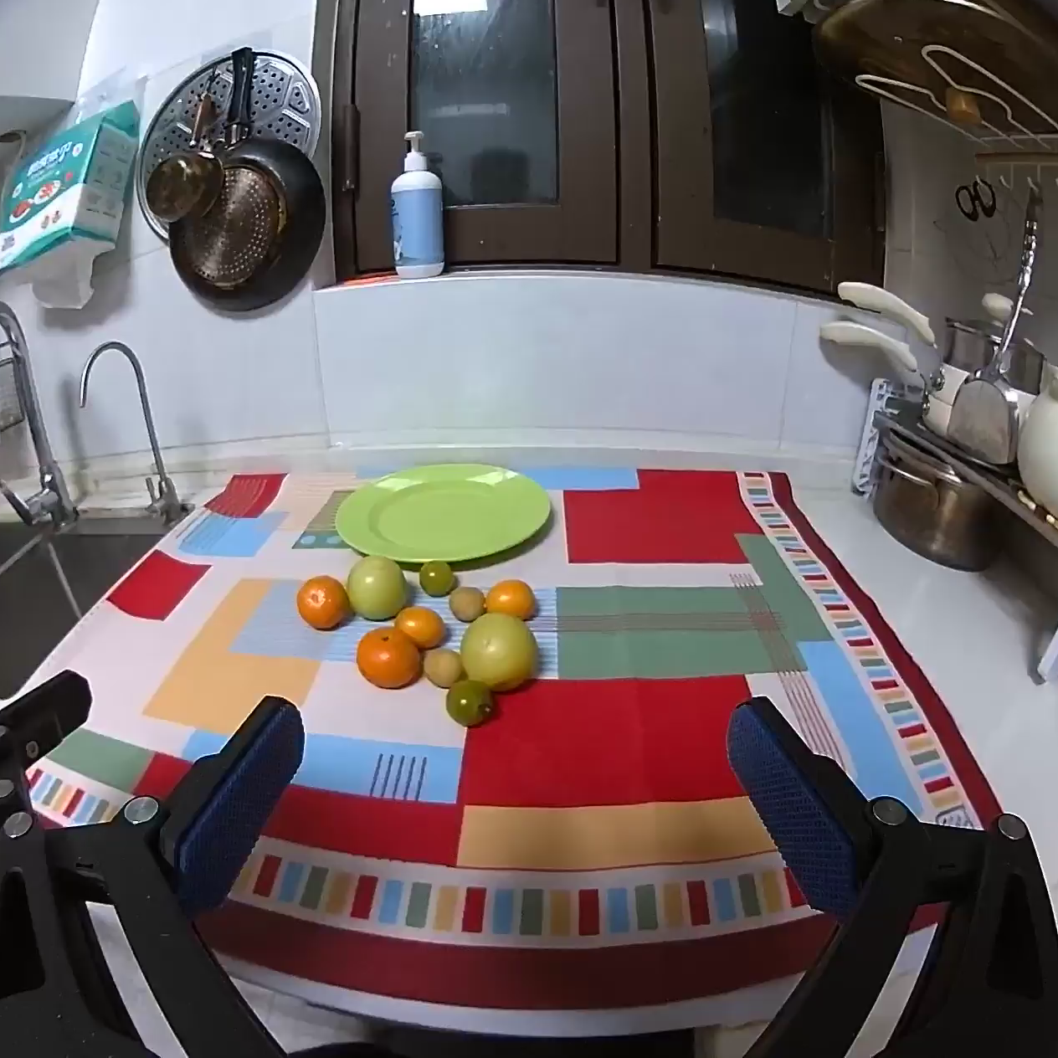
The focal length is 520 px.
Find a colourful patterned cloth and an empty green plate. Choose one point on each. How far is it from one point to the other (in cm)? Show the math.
Colourful patterned cloth: pixel (593, 749), depth ≈ 28.3 cm
Empty green plate: pixel (444, 512), depth ≈ 54.3 cm
Difference in the image plane ≈ 19.6 cm
Depth difference = 54.3 − 28.3 = 26.0 cm
Straight-line distance = √(difference in the image plane² + depth difference²) = √(19.6² + 26.0²) = 32.6 cm
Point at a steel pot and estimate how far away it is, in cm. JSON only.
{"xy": [932, 506], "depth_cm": 43.6}
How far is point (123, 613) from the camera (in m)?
0.379
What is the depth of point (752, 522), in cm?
52.5
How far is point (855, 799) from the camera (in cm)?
6.4
